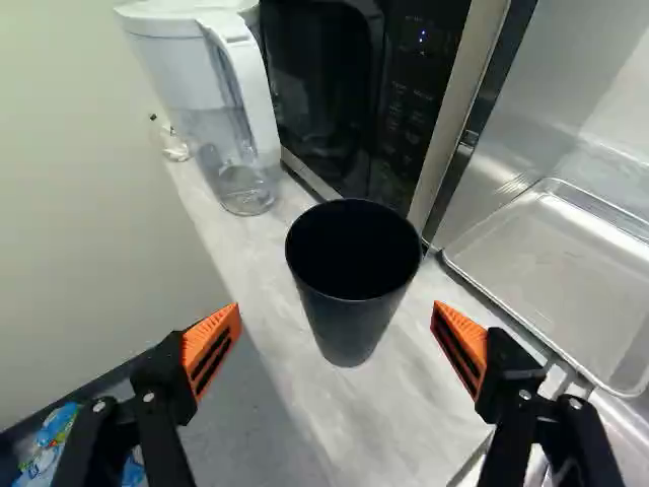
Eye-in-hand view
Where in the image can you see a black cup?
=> column 350, row 316
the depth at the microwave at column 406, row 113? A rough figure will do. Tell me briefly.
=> 19 cm or so.
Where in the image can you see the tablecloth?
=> I can't tell, because I don't see any tablecloth.
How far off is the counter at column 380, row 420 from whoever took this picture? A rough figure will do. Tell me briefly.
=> Roughly 24 cm from the viewpoint.
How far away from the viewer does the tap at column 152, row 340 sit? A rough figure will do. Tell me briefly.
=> I don't see any tap in this image.
